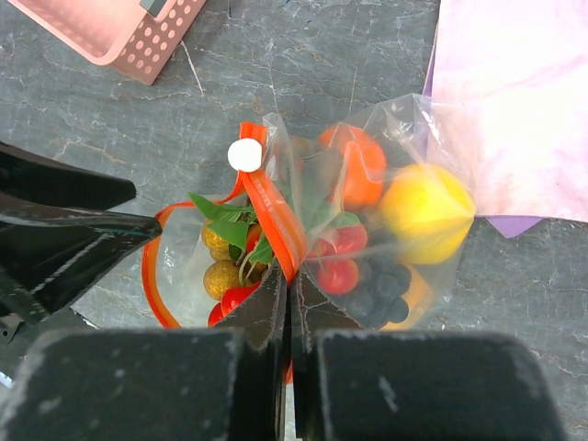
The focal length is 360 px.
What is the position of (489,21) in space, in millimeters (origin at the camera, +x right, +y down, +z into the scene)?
(179, -183, 324)

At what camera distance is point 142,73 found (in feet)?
1.205

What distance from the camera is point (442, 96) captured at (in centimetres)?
33.9

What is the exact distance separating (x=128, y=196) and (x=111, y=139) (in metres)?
0.186

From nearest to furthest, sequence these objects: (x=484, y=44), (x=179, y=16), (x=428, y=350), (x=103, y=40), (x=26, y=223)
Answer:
1. (x=428, y=350)
2. (x=26, y=223)
3. (x=484, y=44)
4. (x=179, y=16)
5. (x=103, y=40)

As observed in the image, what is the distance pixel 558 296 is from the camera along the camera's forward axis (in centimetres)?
33.3

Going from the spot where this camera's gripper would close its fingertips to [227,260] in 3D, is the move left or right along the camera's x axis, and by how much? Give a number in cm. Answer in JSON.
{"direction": "left", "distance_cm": 4.2}

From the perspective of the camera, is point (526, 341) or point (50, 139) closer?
point (526, 341)

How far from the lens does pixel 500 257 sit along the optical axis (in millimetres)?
341

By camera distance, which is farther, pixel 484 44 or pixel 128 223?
pixel 484 44

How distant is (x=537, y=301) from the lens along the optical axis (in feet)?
1.103

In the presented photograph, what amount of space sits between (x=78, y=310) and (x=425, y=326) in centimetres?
38.6

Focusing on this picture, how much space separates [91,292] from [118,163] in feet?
0.500

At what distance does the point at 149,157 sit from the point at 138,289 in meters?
0.148

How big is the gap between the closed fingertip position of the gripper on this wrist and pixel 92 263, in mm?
128

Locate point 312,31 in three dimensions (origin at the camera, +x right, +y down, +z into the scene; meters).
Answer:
(0.020, -0.195, 0.365)

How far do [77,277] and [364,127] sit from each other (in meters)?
0.277

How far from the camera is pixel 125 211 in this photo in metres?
0.402

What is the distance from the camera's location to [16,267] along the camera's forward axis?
174 millimetres

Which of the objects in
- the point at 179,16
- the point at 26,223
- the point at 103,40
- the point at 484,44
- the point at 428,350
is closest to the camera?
the point at 428,350

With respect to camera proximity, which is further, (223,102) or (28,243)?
(223,102)

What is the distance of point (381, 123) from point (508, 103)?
4.53 inches

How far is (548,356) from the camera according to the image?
0.336m

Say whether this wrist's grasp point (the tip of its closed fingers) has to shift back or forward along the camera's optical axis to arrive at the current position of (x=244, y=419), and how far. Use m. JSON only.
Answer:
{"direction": "back", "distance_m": 0.106}

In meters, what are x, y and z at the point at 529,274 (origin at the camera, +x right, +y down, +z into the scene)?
(0.224, 0.050, 0.337)

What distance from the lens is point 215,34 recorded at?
0.382m

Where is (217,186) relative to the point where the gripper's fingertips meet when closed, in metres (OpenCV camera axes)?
(-0.080, -0.054, 0.234)
